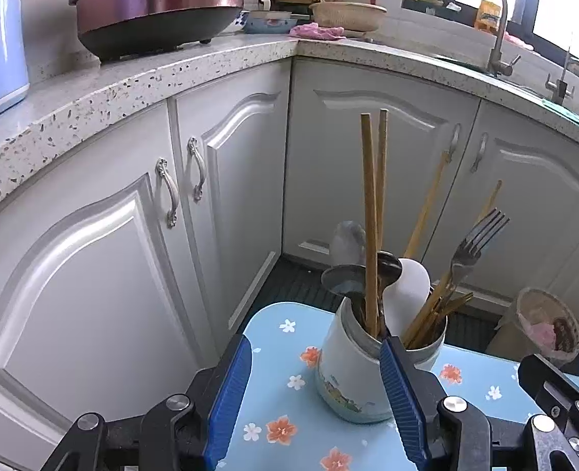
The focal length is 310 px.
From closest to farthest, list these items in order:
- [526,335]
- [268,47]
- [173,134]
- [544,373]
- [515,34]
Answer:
[544,373] < [173,134] < [268,47] < [526,335] < [515,34]

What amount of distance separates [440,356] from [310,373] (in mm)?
162

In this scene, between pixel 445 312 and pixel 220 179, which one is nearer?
pixel 445 312

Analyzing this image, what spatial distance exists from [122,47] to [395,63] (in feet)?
1.808

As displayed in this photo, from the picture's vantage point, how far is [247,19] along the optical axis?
0.793m

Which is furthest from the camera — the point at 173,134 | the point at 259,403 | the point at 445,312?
the point at 173,134

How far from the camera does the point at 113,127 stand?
0.936 ft

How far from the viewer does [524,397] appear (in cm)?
27.2

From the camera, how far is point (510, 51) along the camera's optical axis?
81.6 centimetres

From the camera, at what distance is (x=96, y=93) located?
9.11 inches

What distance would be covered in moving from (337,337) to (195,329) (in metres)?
0.450

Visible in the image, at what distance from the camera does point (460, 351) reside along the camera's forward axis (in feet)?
1.090

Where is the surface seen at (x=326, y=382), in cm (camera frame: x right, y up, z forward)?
(3.2, -13.5, 26.6)

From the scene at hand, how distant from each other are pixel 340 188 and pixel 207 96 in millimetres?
519

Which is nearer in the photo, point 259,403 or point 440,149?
point 259,403

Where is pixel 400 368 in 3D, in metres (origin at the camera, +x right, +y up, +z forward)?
(0.037, -0.044, 0.093)

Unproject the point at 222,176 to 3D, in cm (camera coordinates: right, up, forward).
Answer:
(-12.4, 11.0, 56.6)

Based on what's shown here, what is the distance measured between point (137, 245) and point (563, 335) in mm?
1125

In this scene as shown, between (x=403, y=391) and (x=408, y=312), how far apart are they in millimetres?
168

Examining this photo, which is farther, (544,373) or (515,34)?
(515,34)

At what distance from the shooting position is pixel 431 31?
930mm

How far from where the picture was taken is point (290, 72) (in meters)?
0.716

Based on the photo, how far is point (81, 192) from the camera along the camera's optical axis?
0.273m
